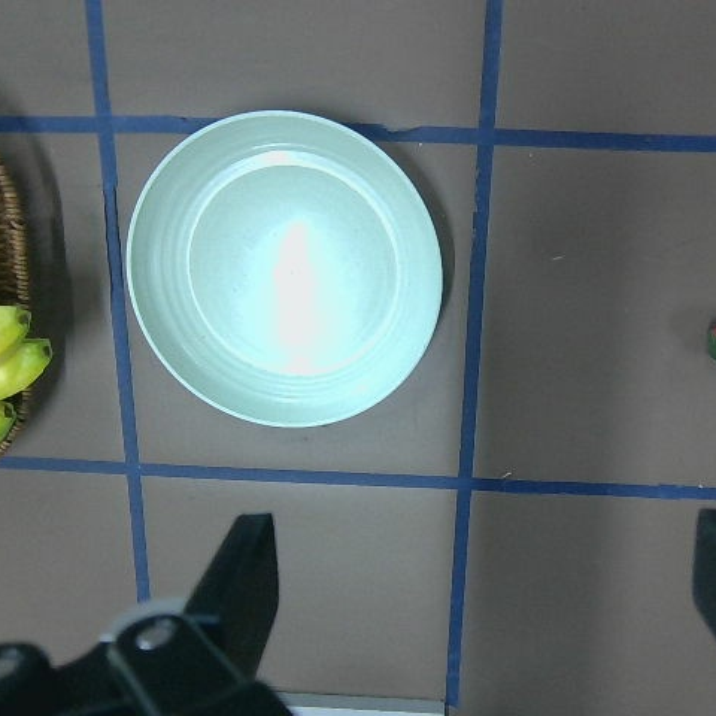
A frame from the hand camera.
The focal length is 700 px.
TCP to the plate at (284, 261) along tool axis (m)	0.301
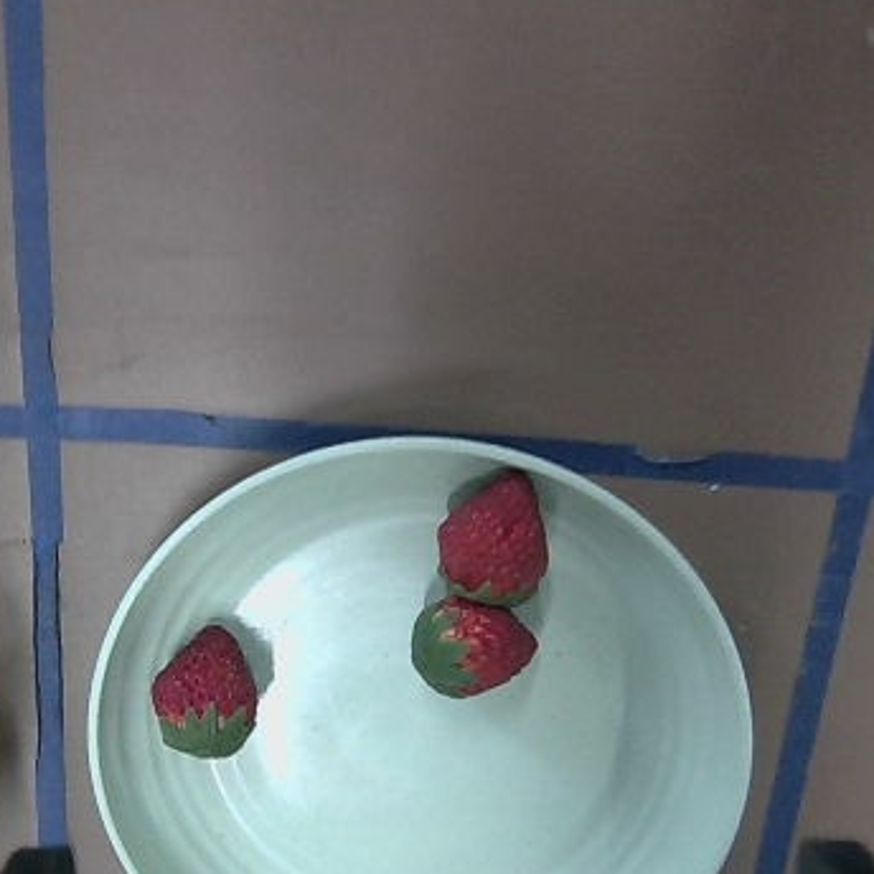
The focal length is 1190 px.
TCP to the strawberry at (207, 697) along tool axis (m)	0.177
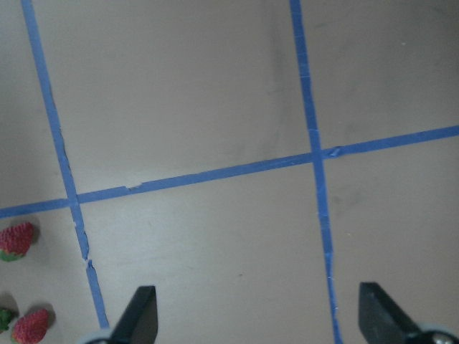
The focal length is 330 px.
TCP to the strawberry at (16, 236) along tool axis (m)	0.150
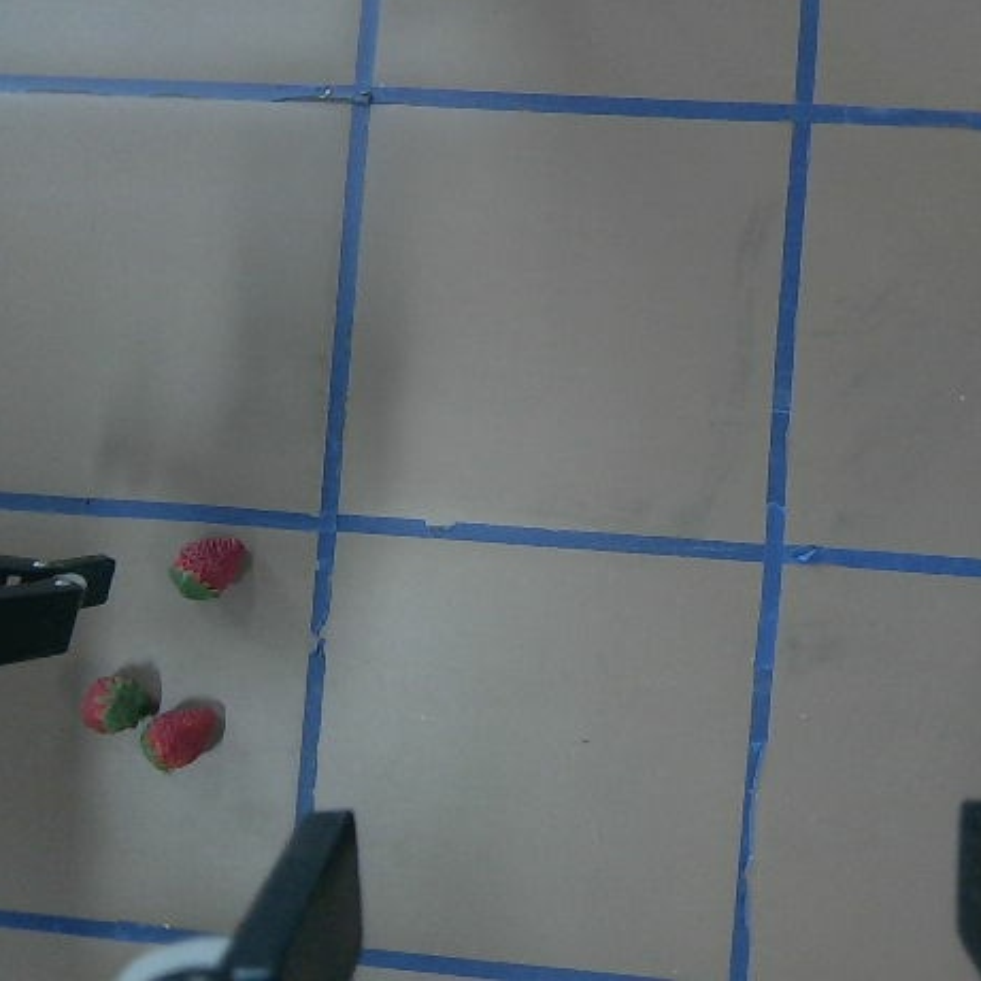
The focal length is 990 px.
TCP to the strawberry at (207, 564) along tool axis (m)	0.357
